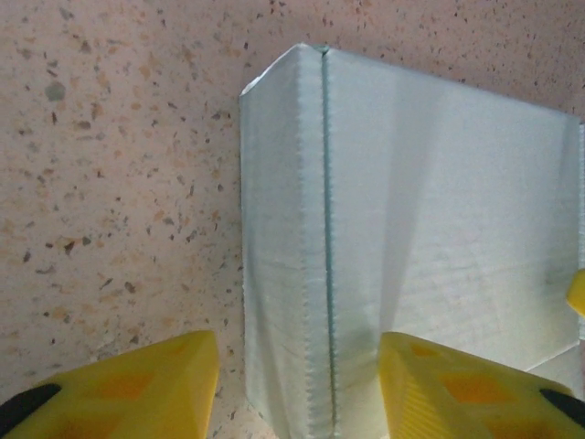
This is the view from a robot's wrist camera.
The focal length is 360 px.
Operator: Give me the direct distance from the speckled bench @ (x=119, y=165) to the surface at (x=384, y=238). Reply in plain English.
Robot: The distance of the speckled bench @ (x=119, y=165) from the surface at (x=384, y=238) is about 7.5 centimeters.
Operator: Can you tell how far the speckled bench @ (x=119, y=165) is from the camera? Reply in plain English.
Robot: From the viewpoint of this photo, the speckled bench @ (x=119, y=165) is 9.8 centimeters away.
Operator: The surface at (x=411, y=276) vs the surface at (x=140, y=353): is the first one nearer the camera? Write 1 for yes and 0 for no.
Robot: 0
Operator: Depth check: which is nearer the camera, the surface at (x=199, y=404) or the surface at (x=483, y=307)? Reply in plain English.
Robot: Of the surface at (x=199, y=404) and the surface at (x=483, y=307), the one in front from the camera's view is the surface at (x=199, y=404).
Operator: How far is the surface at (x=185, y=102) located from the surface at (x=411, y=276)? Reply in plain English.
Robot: The estimated distance from the surface at (x=411, y=276) to the surface at (x=185, y=102) is 8.3 centimeters.
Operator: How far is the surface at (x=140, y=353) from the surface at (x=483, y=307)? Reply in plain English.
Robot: Going straight from the surface at (x=140, y=353) to the surface at (x=483, y=307) covers 10.7 centimeters.
